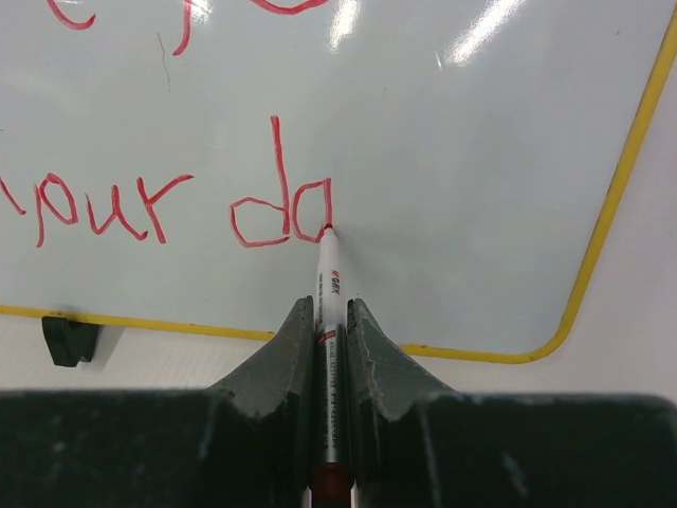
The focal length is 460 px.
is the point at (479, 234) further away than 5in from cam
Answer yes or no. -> yes
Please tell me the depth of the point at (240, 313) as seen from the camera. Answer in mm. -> 239
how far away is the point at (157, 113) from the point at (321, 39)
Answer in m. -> 0.076
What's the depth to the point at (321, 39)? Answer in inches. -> 6.8
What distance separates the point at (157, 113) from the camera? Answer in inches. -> 7.6
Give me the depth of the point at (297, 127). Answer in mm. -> 189
